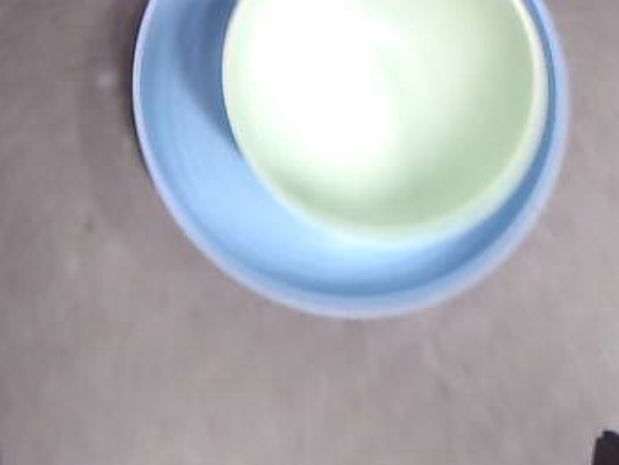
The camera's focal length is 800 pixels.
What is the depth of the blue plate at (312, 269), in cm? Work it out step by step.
True size ≈ 20.2 cm
Edge pixels: (133, 96), (565, 96)
Size in the image = 565 - 133 = 432 px
Distance = focal length · true size / size in the image = 800 · 20.2 / 432 = 37.4 cm
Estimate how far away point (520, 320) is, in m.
0.40
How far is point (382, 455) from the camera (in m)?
0.39
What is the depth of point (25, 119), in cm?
36.9
